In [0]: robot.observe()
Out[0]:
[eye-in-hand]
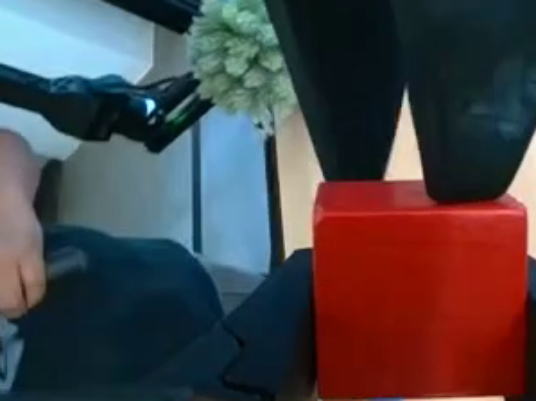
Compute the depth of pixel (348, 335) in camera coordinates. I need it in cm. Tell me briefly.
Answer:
Its depth is about 8.6 cm.
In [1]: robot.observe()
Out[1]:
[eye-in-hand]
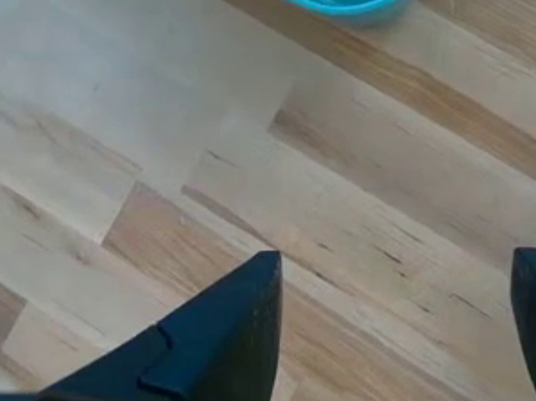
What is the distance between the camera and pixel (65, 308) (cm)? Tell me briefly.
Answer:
31.1 cm or so.
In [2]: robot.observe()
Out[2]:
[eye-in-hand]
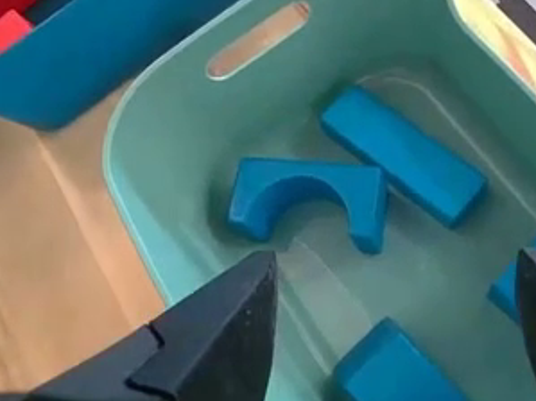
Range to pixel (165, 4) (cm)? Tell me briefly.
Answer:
28.4 cm, roughly.
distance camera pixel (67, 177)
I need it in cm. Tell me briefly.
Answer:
Depth: 31.3 cm.
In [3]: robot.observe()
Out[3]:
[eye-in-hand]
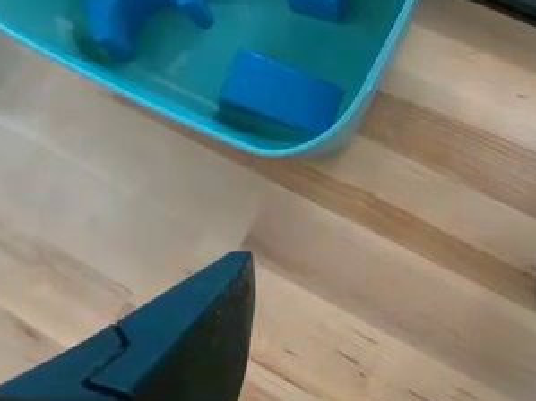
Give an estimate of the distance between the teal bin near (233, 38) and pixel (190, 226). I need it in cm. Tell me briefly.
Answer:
It comes to 11.2 cm.
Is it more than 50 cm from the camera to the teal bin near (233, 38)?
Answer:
no
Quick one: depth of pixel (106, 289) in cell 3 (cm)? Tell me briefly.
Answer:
Around 34.7 cm.
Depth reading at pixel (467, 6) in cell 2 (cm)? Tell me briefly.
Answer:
It's about 27.0 cm away.
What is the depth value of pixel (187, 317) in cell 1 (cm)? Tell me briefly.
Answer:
Roughly 8.1 cm.
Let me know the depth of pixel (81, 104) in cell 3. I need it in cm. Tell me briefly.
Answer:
36.9 cm or so.
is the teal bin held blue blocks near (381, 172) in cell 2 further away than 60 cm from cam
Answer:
no
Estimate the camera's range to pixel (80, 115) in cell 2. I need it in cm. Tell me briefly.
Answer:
32.3 cm, roughly.
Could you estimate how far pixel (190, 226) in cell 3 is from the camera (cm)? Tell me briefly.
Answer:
About 34.1 cm from the camera.
